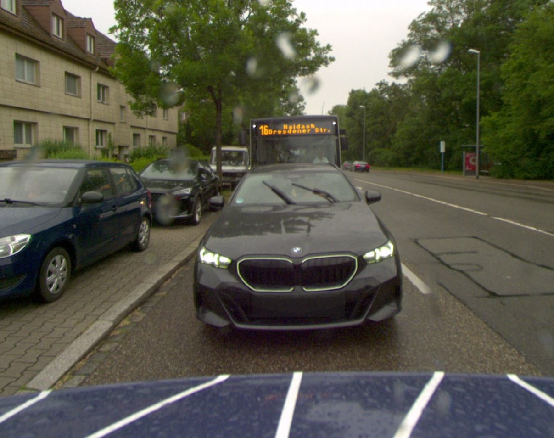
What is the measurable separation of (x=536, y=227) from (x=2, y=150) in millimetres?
17740

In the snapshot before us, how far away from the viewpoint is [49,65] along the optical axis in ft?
60.5

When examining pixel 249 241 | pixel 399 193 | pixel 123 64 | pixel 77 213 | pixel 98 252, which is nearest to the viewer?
pixel 249 241

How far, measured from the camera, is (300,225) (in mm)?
4316

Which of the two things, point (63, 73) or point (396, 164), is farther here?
point (396, 164)

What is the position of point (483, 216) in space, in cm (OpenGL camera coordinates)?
(547, 9, -1078)

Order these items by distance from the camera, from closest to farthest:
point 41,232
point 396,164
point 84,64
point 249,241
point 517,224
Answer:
point 249,241 → point 41,232 → point 517,224 → point 84,64 → point 396,164

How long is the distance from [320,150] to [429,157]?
44.5m

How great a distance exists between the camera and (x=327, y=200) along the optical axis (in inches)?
234

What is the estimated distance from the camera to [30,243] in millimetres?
4334

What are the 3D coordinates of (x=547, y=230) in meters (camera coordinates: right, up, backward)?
(5.90, -0.22, -8.85)

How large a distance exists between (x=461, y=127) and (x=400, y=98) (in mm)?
14919

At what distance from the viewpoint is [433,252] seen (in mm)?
7182

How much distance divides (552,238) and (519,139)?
2486 cm

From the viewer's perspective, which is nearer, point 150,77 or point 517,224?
point 517,224

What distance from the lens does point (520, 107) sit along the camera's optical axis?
26523 millimetres

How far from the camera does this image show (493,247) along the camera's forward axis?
740 centimetres

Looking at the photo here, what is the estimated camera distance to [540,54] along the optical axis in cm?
2482

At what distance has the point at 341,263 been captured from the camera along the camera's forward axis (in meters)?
3.38

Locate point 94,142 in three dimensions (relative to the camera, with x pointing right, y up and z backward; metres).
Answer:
(-10.07, 4.37, -23.57)

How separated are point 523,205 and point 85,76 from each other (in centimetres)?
2126

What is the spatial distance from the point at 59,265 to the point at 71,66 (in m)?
19.2

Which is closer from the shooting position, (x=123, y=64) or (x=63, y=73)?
(x=123, y=64)
